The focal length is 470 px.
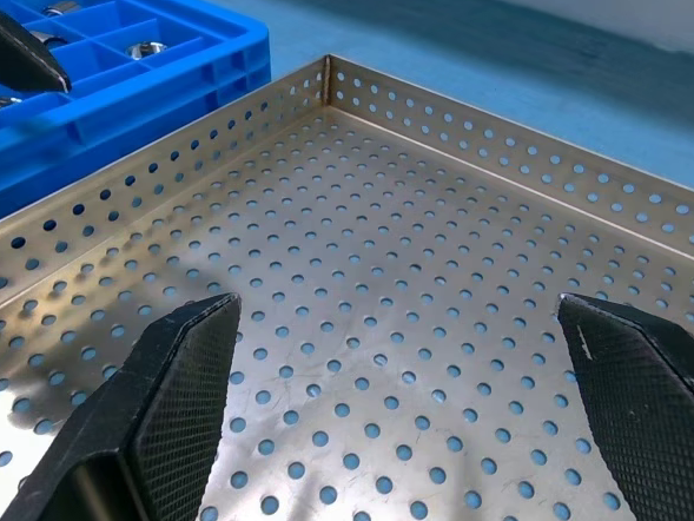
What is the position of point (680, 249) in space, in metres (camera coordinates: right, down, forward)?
(0.199, -0.007, 0.275)

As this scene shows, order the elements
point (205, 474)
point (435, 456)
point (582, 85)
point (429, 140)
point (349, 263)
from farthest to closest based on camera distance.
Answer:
point (582, 85)
point (429, 140)
point (349, 263)
point (435, 456)
point (205, 474)

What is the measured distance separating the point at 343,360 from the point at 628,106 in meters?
0.346

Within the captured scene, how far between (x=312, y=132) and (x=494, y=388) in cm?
21.8

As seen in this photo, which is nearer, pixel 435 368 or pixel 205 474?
pixel 205 474

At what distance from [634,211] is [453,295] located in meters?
0.133

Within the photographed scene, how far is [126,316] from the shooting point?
8.66 inches

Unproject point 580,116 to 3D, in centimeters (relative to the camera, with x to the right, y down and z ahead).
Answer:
(18.9, -11.7, 37.4)

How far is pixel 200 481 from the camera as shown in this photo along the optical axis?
0.077 metres

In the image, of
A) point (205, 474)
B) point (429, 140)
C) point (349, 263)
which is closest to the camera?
point (205, 474)

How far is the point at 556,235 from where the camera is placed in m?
0.280

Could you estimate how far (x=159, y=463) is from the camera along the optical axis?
6.3cm

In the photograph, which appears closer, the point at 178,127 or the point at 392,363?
the point at 392,363

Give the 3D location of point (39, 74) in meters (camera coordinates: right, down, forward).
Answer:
(-0.117, -0.071, 0.173)

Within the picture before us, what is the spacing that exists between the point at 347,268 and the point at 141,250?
11.1 centimetres

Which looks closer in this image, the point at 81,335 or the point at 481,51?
the point at 81,335

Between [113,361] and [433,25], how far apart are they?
446 millimetres

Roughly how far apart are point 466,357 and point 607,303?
5.26 inches

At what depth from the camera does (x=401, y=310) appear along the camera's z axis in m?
0.234

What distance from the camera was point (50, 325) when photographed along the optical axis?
0.213 meters

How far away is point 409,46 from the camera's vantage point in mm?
442

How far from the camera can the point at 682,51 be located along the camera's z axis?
1.554 ft

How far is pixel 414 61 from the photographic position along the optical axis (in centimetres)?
42.1
